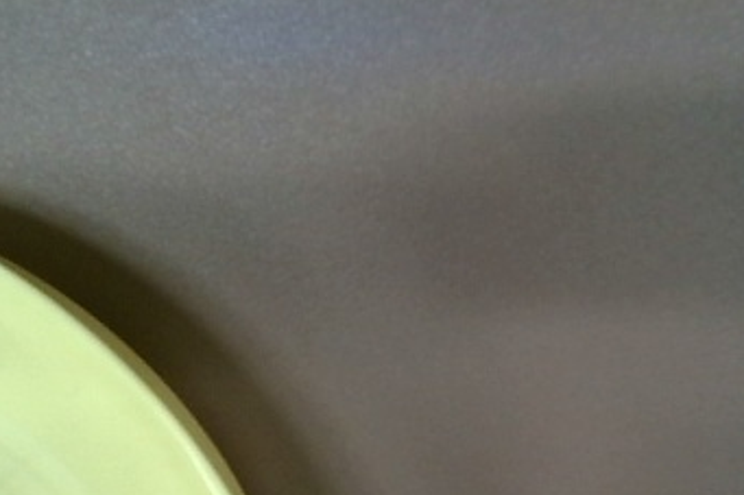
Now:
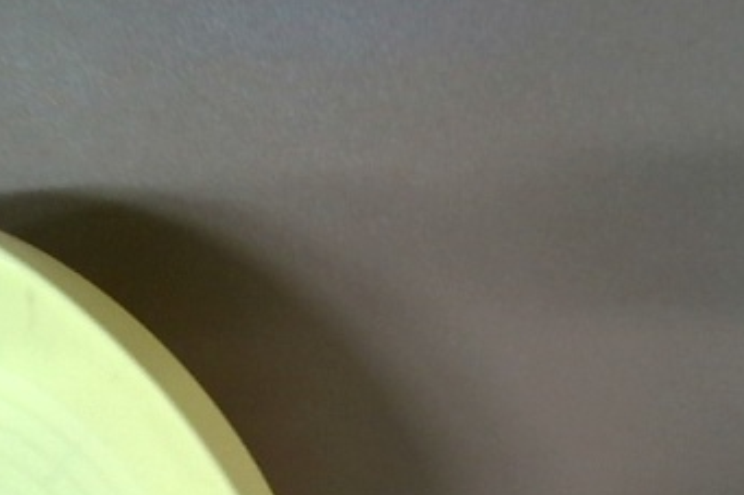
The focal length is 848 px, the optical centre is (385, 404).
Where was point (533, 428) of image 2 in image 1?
[383, 387]
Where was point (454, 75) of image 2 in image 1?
out of view
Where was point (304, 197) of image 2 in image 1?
[77, 111]
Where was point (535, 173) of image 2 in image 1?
[354, 61]
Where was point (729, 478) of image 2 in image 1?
[626, 437]
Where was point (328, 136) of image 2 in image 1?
[97, 30]
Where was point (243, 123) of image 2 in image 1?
out of view
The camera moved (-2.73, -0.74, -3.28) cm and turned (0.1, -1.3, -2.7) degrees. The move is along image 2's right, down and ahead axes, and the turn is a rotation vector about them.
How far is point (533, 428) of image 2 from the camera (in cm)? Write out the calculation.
In image 1: (383, 387)
Lens distortion: small
Corrected for the turn = (383, 387) rotated by (-0.1, 1.3, 2.7) degrees = (403, 389)
Disparity in x = 403 − 533 = -130 px
Pixels from centre = 403 − 385 = 18 px
Depth = (focal length × move right − pixels from centre × move ahead) / disparity = (848 × (-2.73) − 18 × (-3.28)) / (-130) = (-2315.04 − (-59.04)) / (-130) = -2256 / (-130) = 17.4 cm
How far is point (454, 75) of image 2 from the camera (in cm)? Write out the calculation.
In image 1: out of view, so can't triangulate
Depth by eye ≈ 15.3 cm
